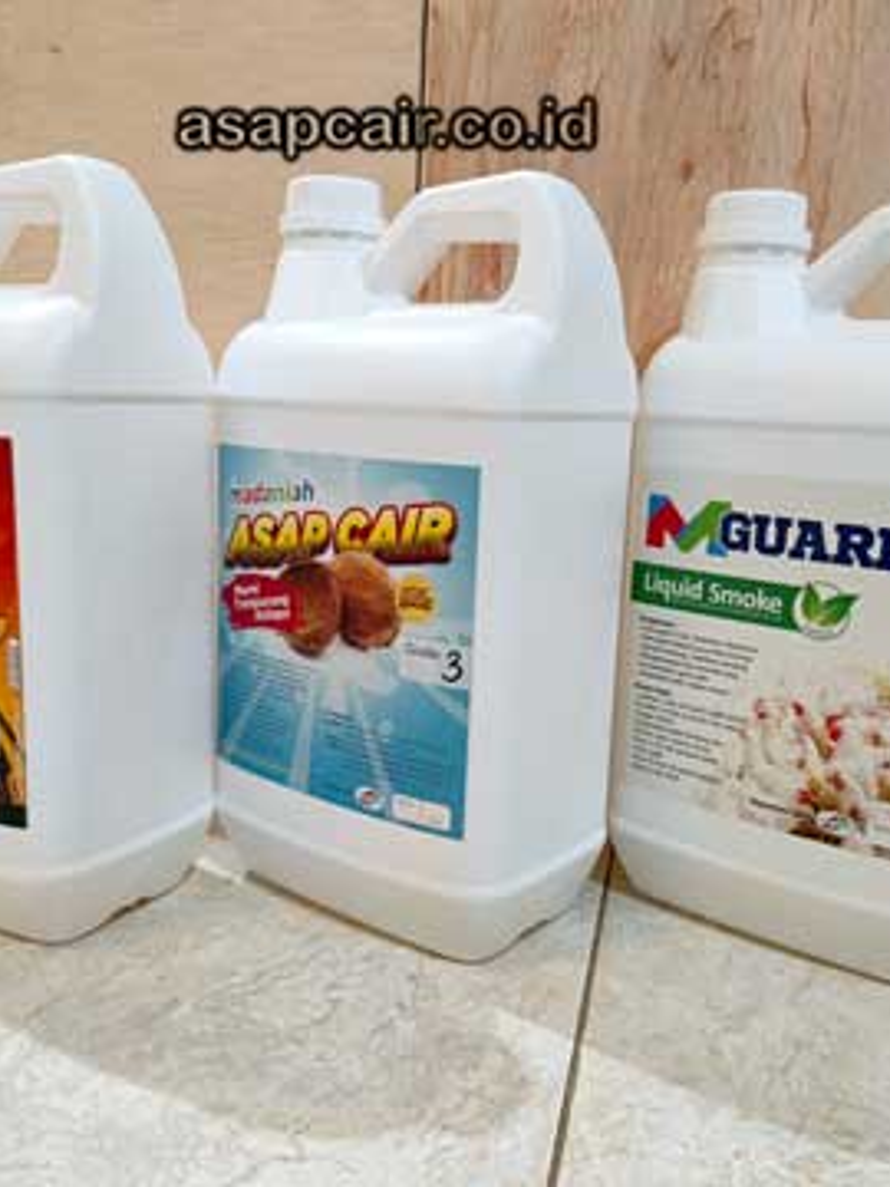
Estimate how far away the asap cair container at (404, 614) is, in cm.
50.1
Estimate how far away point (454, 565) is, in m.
0.440
